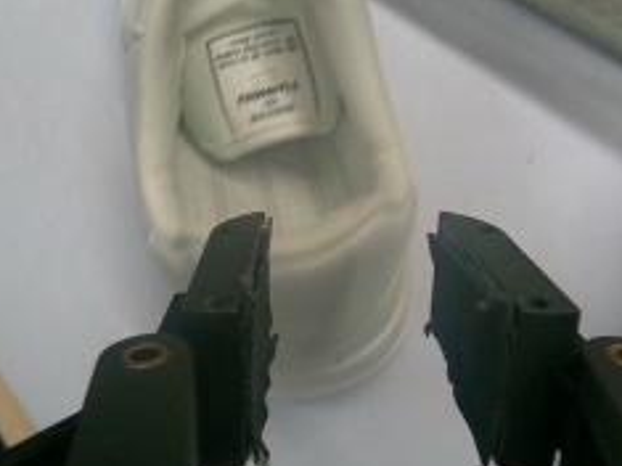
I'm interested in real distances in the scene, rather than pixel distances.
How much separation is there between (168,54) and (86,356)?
0.398 ft

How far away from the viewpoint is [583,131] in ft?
0.823

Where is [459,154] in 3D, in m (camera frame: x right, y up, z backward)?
(0.064, 0.034, -0.250)

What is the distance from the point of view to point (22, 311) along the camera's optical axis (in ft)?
0.776

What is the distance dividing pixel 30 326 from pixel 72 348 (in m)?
0.022

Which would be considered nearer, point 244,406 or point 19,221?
point 244,406

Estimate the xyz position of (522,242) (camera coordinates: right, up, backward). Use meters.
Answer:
(0.085, -0.004, -0.232)

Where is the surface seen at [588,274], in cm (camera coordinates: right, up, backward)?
(10.8, -1.6, -22.5)

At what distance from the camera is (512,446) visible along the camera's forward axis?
78mm

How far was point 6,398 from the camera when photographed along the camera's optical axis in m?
0.222

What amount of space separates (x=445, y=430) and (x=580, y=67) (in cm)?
17.5

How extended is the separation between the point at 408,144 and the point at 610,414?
0.201m

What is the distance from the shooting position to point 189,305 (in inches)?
2.99

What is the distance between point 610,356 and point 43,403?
0.692ft

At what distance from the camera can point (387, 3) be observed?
0.289m

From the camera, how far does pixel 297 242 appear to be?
0.553 feet

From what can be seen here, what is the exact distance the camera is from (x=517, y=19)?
27.9cm

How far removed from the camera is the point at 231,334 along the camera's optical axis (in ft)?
0.245

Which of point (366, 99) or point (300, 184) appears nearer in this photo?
point (366, 99)

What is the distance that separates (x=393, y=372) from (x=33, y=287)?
0.152 metres

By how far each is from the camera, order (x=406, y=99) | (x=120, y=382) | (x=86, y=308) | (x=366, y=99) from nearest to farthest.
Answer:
(x=120, y=382) < (x=366, y=99) < (x=86, y=308) < (x=406, y=99)

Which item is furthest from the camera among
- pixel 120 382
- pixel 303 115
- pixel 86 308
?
pixel 86 308

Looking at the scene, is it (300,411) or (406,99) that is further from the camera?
(406,99)
